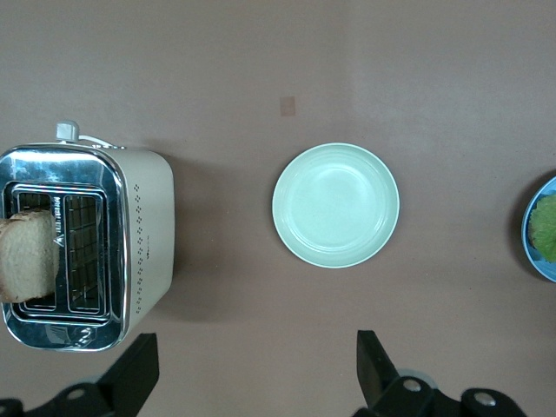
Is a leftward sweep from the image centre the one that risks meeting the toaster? Yes.
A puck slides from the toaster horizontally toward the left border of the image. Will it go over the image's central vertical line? No.
